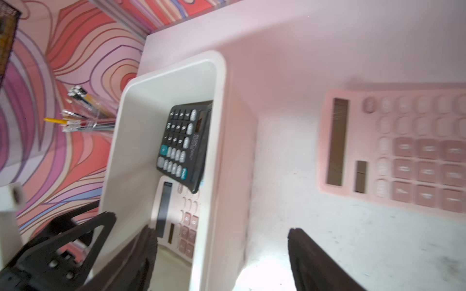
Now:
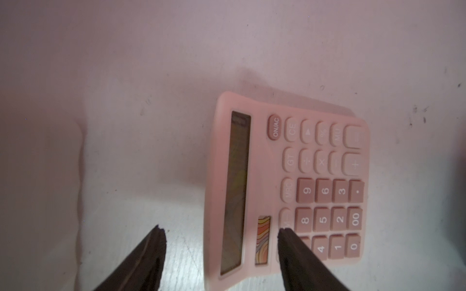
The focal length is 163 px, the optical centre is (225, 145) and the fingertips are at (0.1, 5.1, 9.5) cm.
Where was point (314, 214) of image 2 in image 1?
[416, 166]
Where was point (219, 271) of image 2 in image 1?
[324, 180]
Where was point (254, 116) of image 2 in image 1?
[352, 99]
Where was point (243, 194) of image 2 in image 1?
[343, 143]
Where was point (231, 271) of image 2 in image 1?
[334, 185]
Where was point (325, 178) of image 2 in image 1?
[430, 139]
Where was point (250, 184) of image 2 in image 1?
[348, 140]
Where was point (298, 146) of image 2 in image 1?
[394, 115]
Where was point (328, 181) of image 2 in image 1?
[432, 140]
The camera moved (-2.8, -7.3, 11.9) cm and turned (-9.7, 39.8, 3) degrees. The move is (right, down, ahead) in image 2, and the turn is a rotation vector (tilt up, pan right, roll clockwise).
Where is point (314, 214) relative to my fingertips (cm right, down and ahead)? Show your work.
Match in image 1: (416, 166)
Lens distortion: small
Without the rotation = (416, 166) rotated by (9.7, -39.8, -3) degrees = (253, 131)
Shift in y = 131 - 214 = -83 px
Pixels from centre = 131 - 145 = -14 px
Depth = (focal length * move down - pixels from centre * move ahead) / shift = (163 * (-7.3) - (-14) * 11.9) / (-83) = (-1189.9 - (-166.6)) / (-83) = -1023.3 / (-83) = 12.3 cm
Right of the camera ~ 6.7 cm
Down from the camera ~ 4.9 cm
From the fingertips = (right, down, depth) - fingertips = (6.7, 4.9, 12.3) - (0.1, 5.1, 9.5) = (6.6, -0.2, 2.8) cm
Is that point where the fingertips would close? no
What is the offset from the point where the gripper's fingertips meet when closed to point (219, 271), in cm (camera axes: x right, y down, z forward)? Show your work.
Match in image 1: (324, 180)
Lens distortion: small
Without the rotation = (324, 180) rotated by (9.7, -39.8, -3) degrees = (201, 146)
Shift in y = 146 - 271 = -125 px
Pixels from centre = 146 - 145 = 1 px
Depth = (focal length * move down - pixels from centre * move ahead) / shift = (163 * (-7.3) - 1 * 11.9) / (-125) = (-1189.9 - 11.9) / (-125) = -1201.8 / (-125) = 9.6 cm
Right of the camera ~ -0.3 cm
Down from the camera ~ 6.9 cm
From the fingertips = (right, down, depth) - fingertips = (-0.3, 6.9, 9.6) - (0.1, 5.1, 9.5) = (-0.4, 1.8, 0.1) cm
Is that point where the fingertips would close? maybe
